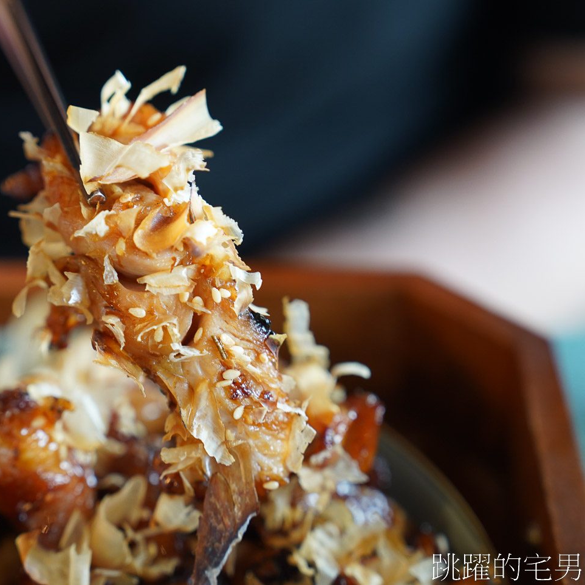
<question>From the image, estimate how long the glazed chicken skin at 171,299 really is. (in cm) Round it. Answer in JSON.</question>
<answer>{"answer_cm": 8}</answer>
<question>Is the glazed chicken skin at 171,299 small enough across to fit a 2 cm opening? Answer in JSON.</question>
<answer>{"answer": false}</answer>
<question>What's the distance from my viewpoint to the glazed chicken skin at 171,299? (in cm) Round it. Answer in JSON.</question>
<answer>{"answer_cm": 21}</answer>
